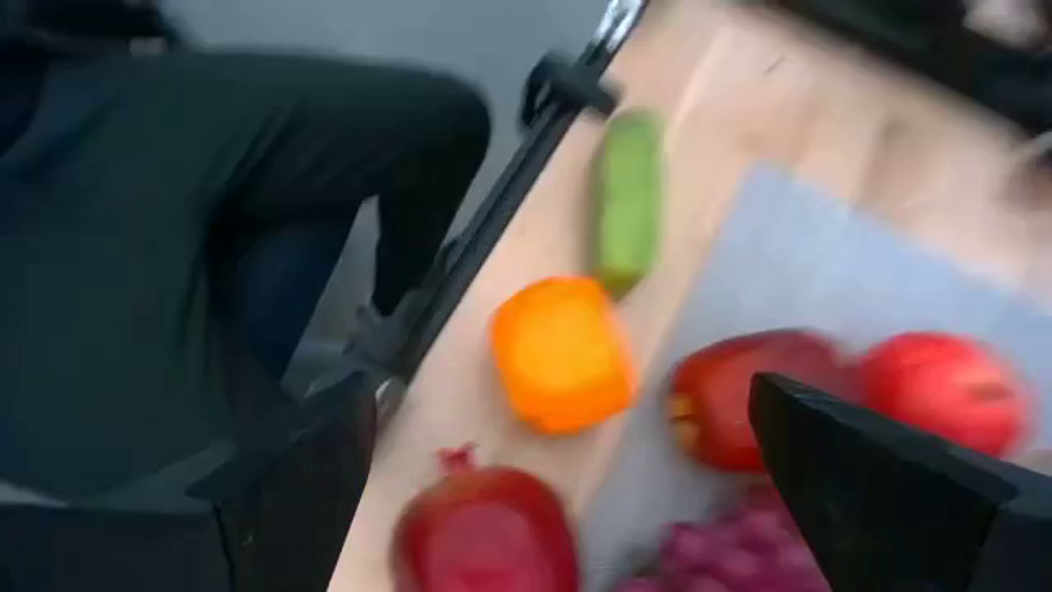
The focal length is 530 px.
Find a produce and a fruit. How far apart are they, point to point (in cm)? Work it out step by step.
Produce: at (484, 540), depth ~ 19.9 cm
Fruit: at (941, 385), depth ~ 25.5 cm
Gap in the image plane ~ 22.2 cm
Depth gap = 25.5 - 19.9 = 5.6 cm
Straight-line distance = sqrt(gap in the image plane**2 + depth gap**2) = sqrt(22.2**2 + 5.6**2) = 22.9 cm
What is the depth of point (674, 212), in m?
0.34
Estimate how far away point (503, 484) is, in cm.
21.7
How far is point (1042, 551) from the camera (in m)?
0.05
